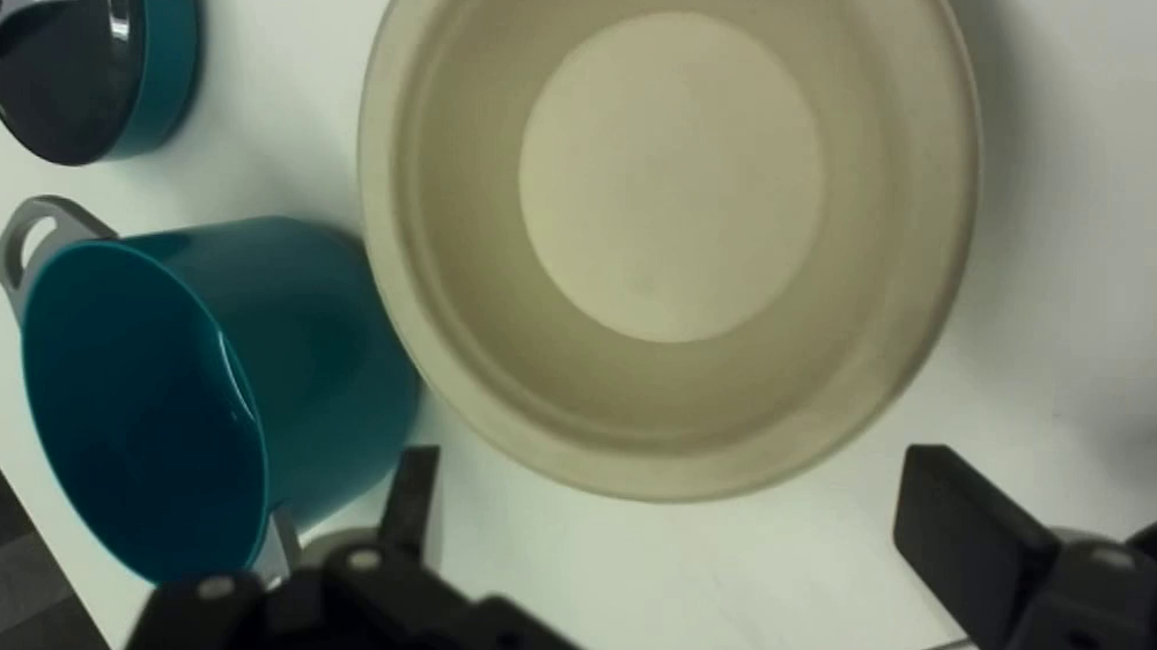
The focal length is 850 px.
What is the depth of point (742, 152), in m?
0.219
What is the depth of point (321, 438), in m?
0.252
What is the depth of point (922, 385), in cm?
21.3
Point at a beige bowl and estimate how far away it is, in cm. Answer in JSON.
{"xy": [668, 161], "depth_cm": 23.0}
